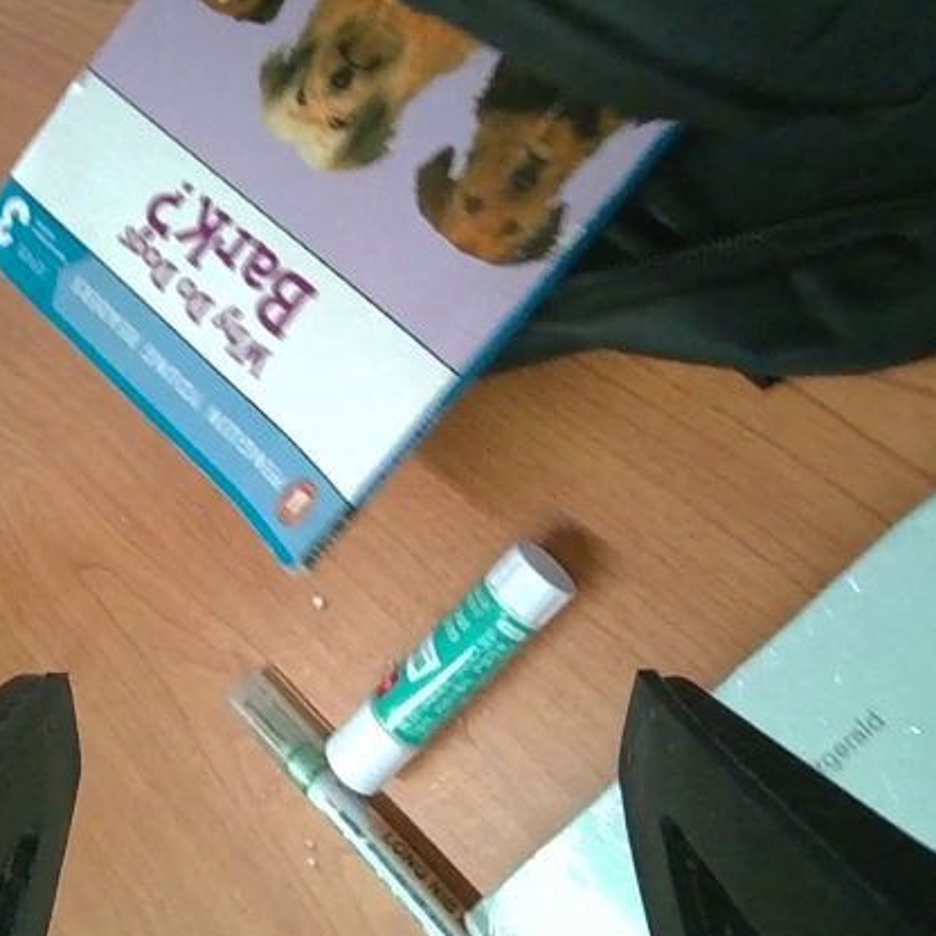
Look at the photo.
* **forward end effector travel left to the large black soft fabric backpack seen at (849, 241):** 107 mm
* **forward end effector travel left to the book seen at (300, 199):** 157 mm
* **forward end effector travel left to the green-and-white glue stick seen at (424, 691):** 104 mm
